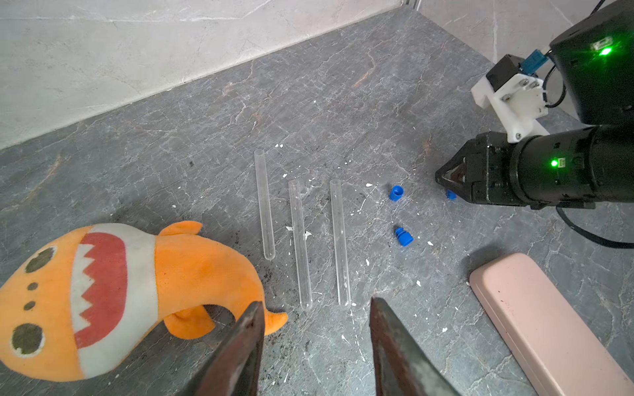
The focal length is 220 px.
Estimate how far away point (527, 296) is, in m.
0.228
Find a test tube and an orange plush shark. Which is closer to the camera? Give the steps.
Test tube: at (261, 162), depth ≈ 33.3 cm
Orange plush shark: at (111, 279), depth ≈ 18.1 cm
Compare the depths: 18.1 < 33.3
Closer: orange plush shark
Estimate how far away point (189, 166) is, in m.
0.331
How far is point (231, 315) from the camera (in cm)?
24.3
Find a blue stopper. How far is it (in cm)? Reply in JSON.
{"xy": [406, 238], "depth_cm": 27.1}
